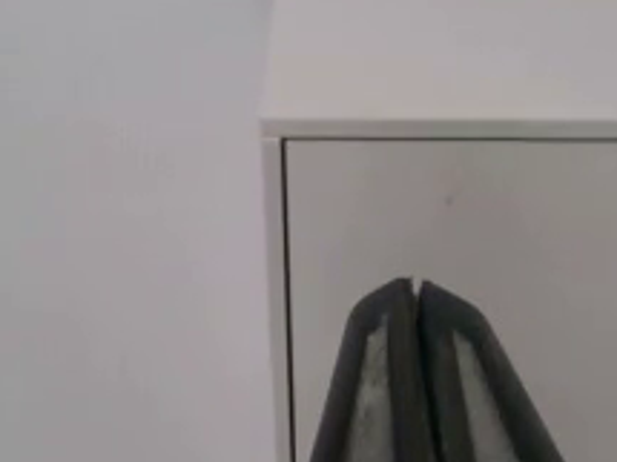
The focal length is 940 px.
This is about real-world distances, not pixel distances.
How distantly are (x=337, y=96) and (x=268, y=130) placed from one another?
0.045m

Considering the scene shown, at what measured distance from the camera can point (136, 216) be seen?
81.3cm

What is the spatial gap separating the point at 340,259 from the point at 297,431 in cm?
12.6

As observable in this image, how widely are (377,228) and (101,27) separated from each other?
34.1 cm

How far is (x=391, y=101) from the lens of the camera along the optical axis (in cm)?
46.4

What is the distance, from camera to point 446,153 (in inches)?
18.19

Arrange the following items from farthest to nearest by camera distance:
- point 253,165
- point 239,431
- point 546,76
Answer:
point 239,431, point 253,165, point 546,76

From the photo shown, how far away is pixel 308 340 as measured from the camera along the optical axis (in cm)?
52.3

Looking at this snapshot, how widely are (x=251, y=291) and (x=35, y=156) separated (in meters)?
0.209

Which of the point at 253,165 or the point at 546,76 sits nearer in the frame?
the point at 546,76

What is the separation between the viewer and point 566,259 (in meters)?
0.500

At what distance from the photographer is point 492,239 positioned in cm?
49.1

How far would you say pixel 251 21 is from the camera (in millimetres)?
721

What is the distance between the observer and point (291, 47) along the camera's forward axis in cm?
51.7

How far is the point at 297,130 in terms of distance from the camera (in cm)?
45.4

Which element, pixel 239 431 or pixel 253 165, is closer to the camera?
pixel 253 165

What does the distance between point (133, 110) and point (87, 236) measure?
128 millimetres

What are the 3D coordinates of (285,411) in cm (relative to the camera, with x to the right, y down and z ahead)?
(-1.4, 10.7, 55.0)

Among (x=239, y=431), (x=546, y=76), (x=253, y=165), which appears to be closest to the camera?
(x=546, y=76)

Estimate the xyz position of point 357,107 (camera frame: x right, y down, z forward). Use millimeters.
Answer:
(23, -57, 457)

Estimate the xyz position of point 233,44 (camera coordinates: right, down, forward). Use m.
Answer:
(-0.055, -0.137, 0.733)

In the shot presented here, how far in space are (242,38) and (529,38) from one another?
10.31 inches

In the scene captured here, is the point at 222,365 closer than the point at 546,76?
No
